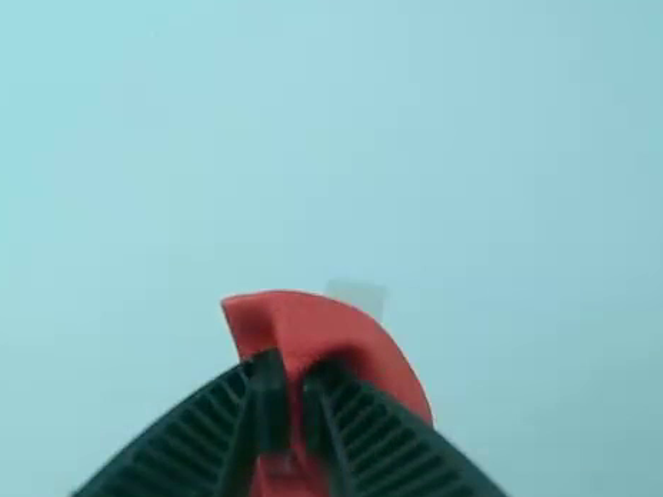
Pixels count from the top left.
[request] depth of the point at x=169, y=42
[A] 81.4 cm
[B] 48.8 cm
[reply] [B]
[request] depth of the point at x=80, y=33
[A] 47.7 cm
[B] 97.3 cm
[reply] [A]
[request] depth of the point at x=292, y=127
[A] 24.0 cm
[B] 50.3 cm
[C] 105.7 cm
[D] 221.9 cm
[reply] [B]
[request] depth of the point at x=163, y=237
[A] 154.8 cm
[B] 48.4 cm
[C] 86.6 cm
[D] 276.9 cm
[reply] [B]
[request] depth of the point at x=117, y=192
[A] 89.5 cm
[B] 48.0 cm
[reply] [B]
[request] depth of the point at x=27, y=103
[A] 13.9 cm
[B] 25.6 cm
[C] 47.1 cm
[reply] [C]
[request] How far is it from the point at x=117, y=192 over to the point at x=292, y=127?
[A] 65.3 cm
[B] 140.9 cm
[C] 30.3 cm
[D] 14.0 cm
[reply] [D]
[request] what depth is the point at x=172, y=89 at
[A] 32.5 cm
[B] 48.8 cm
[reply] [B]
